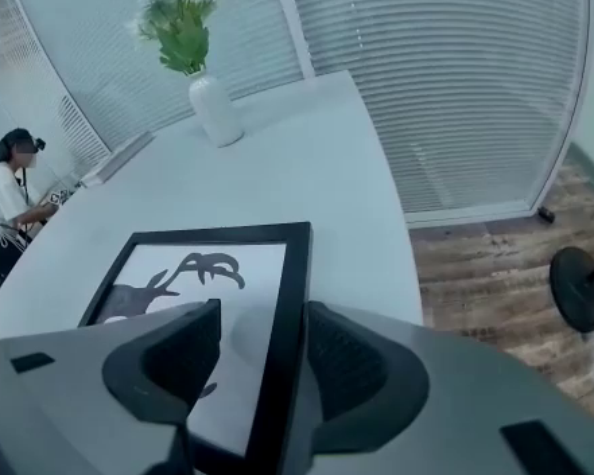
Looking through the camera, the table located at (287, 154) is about 23.8 cm away.
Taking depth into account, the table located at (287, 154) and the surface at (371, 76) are 48.5 cm apart.
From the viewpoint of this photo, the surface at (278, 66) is 46.5 cm away.
